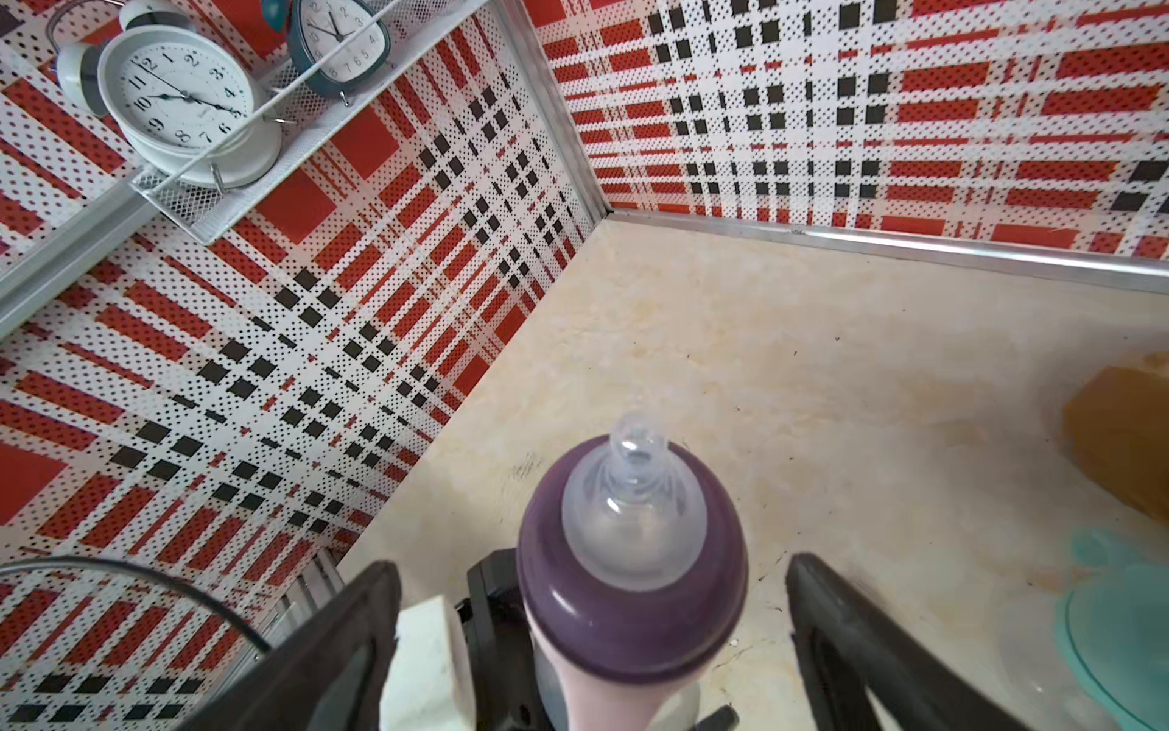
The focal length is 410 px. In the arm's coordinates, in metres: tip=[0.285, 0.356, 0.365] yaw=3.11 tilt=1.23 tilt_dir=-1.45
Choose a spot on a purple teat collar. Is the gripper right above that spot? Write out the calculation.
Purple teat collar: pixel (633, 607)
Going straight down, the gripper lands at: (761, 709)
Gap right in the picture ~ 0.008 m (as if seen from straight overhead; perspective puts the point's pixel left of the landing spot)
Gap up in the picture ~ -0.002 m
Picture right, in the arm's axes = (cos(yaw), sin(yaw)) = (cos(3.11), sin(3.11)) = (-1.000, 0.032)
Picture up, in the arm's axes = (-sin(yaw), cos(yaw)) = (-0.032, -1.000)
Move = gap right * picture right + gap up * picture up = 0.008 * (-1.000, 0.032) + (-0.002) * (-0.032, -1.000) = (-0.008, 0.002) m
Goal = tip + move = (0.285, 0.356) + (-0.008, 0.002) = (0.277, 0.358) m
Distance to move = sqrt((-0.008)**2 + 0.002**2) = 0.008 m
Lined up (within 0.02 m)? 0.008 < 0.02, so yes
